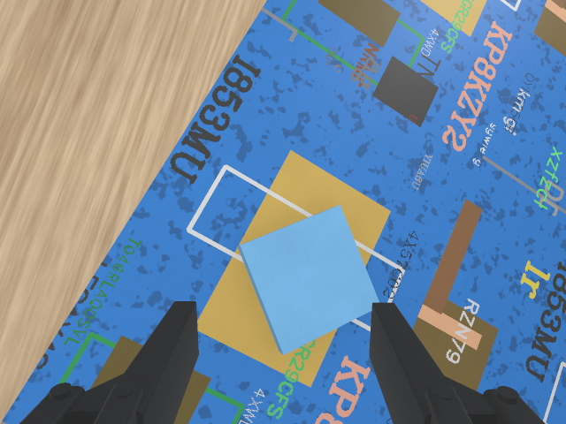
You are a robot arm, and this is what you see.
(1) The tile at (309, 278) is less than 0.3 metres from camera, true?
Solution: yes
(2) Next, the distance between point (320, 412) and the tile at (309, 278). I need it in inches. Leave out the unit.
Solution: 2.8
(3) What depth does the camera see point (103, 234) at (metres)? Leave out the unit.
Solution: 0.194
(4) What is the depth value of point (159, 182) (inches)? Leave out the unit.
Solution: 8.0
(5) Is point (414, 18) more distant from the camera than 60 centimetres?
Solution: no
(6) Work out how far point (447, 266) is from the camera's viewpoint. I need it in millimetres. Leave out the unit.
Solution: 241
